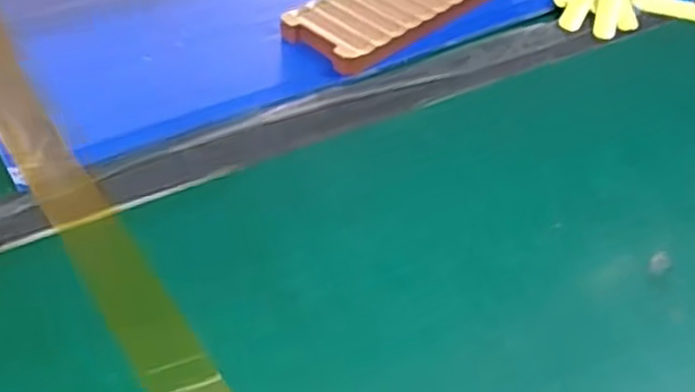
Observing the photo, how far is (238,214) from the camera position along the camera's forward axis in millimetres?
424

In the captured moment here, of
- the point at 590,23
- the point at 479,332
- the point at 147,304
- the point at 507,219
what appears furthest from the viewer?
the point at 590,23

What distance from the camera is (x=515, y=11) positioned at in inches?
22.85

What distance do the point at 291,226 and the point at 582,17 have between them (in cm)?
30.1

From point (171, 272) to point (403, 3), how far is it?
0.284m

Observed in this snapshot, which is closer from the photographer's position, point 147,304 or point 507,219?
point 147,304

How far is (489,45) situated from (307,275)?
0.831 ft

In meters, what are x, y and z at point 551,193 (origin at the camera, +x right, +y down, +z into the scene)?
(0.120, -0.001, 0.441)

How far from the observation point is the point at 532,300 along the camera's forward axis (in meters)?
0.382

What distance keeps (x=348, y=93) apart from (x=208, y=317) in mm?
201

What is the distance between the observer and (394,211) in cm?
42.2

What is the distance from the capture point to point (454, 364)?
0.353m

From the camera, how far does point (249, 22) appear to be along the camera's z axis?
1.875ft

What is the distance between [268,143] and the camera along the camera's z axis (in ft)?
1.528

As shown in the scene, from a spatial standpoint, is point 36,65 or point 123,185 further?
point 36,65

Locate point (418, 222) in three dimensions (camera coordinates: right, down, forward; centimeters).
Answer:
(3.9, 1.5, 41.6)

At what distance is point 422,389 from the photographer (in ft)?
1.130

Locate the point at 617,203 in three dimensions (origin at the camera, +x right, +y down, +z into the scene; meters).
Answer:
(0.158, 0.005, 0.436)

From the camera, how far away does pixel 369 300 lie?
37.8cm

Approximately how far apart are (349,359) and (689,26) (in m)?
0.393

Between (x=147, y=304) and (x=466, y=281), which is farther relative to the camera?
(x=466, y=281)

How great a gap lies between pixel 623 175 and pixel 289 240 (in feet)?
0.682

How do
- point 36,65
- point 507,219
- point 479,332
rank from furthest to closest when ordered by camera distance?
1. point 36,65
2. point 507,219
3. point 479,332
